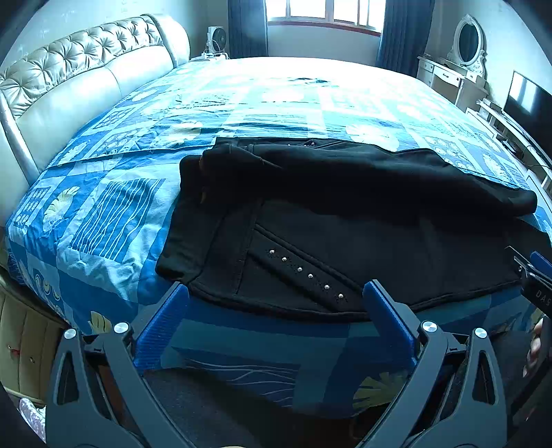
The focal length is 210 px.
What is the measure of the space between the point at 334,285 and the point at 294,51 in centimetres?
307.9

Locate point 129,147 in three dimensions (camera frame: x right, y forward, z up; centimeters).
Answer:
(-35.2, 40.1, 18.3)

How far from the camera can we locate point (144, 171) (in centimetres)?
32.6

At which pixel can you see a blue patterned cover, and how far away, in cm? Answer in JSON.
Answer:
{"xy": [114, 206], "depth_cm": 27.2}

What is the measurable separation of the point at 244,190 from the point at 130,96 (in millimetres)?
1054

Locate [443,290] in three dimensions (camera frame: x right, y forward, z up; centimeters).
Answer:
(18.2, 16.8, -7.3)

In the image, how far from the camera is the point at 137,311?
0.606 feet

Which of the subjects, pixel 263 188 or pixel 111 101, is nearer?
pixel 263 188

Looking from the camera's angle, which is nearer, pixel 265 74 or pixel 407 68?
pixel 265 74

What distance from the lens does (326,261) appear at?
7.79 inches

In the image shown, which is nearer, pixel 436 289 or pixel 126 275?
pixel 436 289

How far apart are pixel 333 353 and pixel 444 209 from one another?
0.837ft

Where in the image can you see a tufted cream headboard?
[69, 90]

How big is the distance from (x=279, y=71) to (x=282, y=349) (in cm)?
102.5

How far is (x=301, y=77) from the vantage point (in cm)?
70.7

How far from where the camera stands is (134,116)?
55.0 cm

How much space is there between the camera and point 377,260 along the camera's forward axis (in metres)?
0.20

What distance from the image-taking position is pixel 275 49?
2.15m

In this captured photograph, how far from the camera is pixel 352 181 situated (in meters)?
0.25
